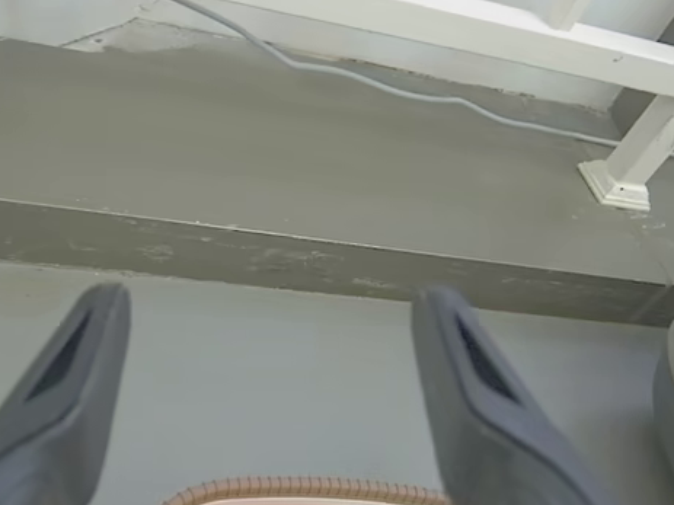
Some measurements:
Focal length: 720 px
Tell me the distance from the camera to point 58,117.
Answer: Its depth is about 65.5 centimeters.
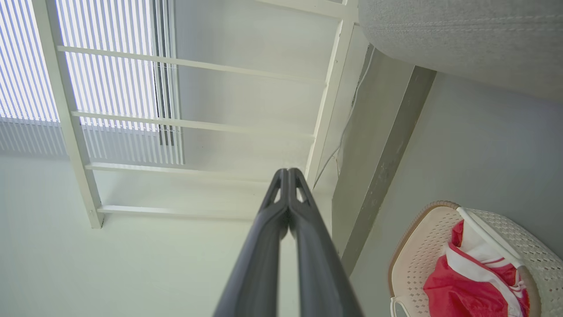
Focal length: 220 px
Tell me the distance from the camera to point 279,151.
Answer: Its depth is about 104.0 centimeters.
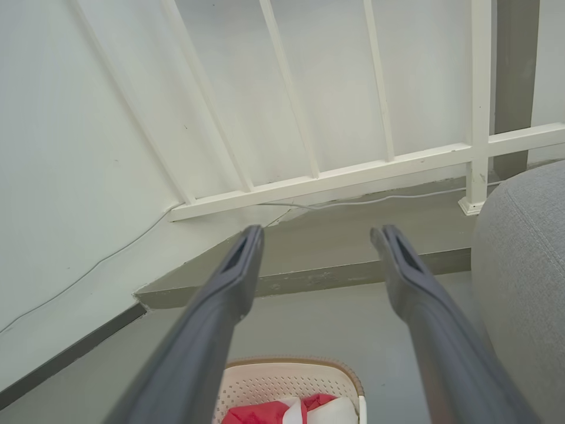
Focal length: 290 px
Tell me the distance from the camera to point 128,169.
Answer: Its depth is about 79.4 centimeters.
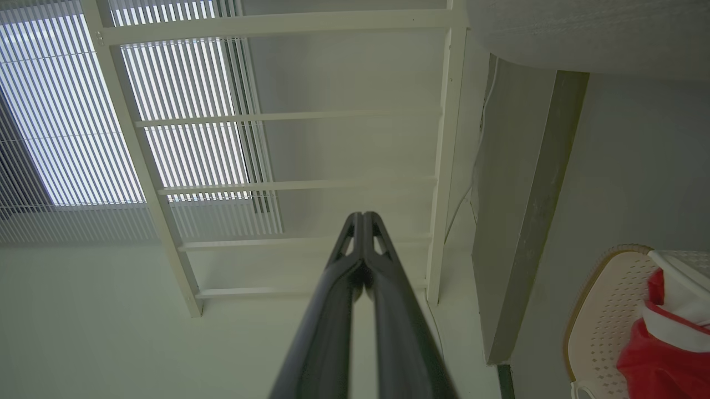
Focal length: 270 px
Tell me the distance from the camera to point 390,194.
Answer: Its depth is about 103.0 centimeters.
